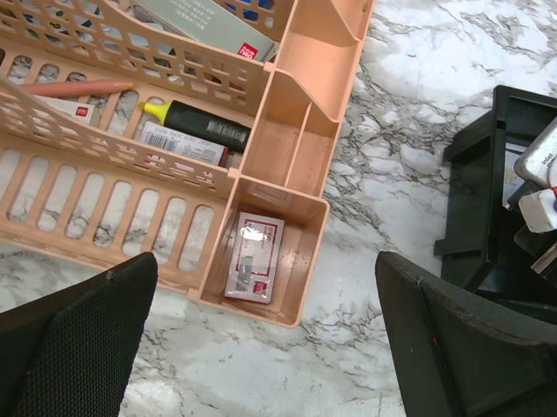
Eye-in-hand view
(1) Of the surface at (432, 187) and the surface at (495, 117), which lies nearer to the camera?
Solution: The closer one is the surface at (495, 117).
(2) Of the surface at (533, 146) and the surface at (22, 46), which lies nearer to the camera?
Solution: The closer one is the surface at (533, 146).
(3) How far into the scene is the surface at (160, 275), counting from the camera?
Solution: Roughly 30.6 cm from the viewpoint.
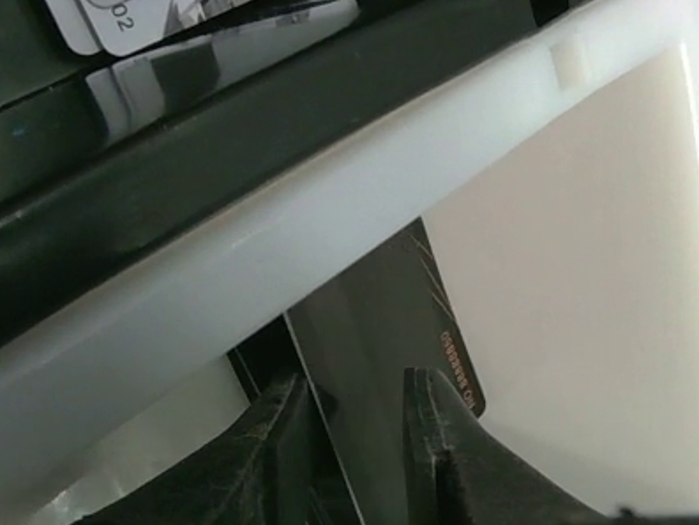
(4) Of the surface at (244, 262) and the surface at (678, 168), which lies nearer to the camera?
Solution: The closer one is the surface at (244, 262).
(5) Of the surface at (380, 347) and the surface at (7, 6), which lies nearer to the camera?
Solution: The closer one is the surface at (7, 6).
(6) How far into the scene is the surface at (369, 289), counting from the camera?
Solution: Roughly 17.3 cm from the viewpoint.
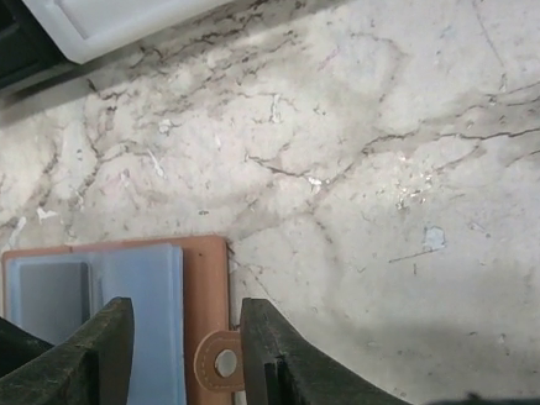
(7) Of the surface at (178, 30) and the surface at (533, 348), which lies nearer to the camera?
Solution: The closer one is the surface at (533, 348).
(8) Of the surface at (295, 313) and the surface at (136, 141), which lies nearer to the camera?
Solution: The closer one is the surface at (295, 313).
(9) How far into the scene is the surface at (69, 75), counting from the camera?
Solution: Roughly 28.6 cm from the viewpoint.
